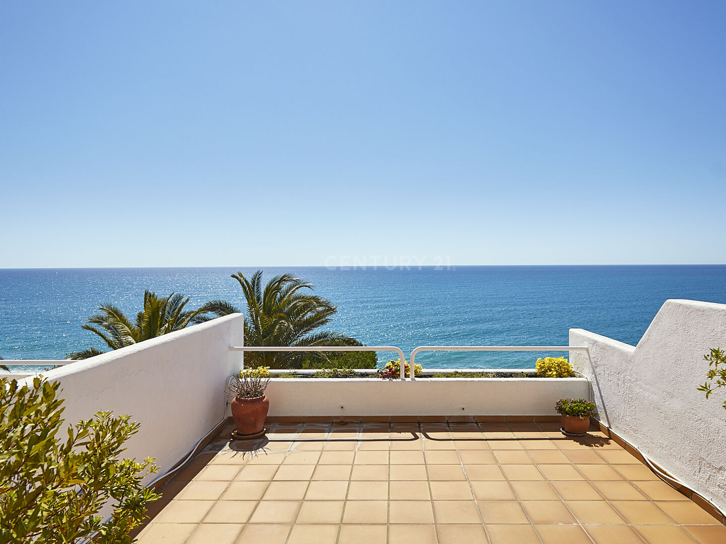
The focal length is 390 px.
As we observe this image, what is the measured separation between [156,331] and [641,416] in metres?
9.25

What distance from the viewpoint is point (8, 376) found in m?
3.93

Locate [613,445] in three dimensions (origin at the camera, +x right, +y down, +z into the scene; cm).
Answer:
(269, 187, 407)

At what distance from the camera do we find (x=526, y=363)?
28.0 m

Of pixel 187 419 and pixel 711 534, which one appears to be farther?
pixel 187 419

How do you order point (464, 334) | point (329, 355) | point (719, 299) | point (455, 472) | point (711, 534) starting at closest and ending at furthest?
point (711, 534) → point (455, 472) → point (329, 355) → point (464, 334) → point (719, 299)

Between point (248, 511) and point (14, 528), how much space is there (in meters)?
2.40

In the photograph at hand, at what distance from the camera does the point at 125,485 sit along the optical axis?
60.9 inches

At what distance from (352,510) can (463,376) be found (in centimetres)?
273

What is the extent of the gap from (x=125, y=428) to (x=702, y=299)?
242 ft

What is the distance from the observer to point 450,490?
132 inches

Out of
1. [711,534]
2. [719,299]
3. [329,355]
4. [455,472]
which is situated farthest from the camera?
[719,299]

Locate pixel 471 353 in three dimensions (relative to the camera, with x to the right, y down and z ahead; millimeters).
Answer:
(9907, 7426, 34833)

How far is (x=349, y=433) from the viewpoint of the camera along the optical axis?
4590 millimetres

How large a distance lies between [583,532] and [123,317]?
985 centimetres

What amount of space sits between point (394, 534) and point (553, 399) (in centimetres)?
290

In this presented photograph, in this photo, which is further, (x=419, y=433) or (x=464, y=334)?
(x=464, y=334)

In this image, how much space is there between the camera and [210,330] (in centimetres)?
461

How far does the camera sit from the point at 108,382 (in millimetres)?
2927

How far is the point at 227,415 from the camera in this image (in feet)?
16.6

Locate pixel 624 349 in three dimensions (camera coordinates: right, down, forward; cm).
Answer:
(280, 84, 402)

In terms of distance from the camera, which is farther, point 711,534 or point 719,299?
point 719,299

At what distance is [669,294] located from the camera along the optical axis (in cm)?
5723
